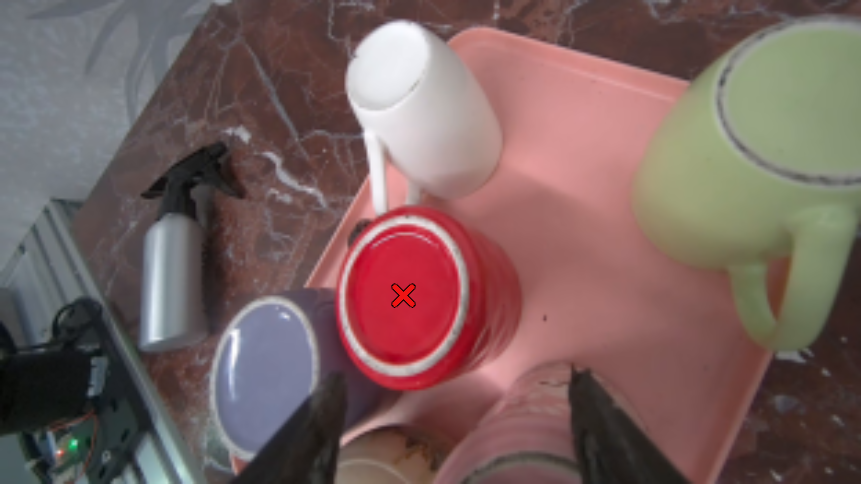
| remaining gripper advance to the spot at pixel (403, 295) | 61 mm |
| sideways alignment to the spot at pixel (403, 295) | 22 mm left |
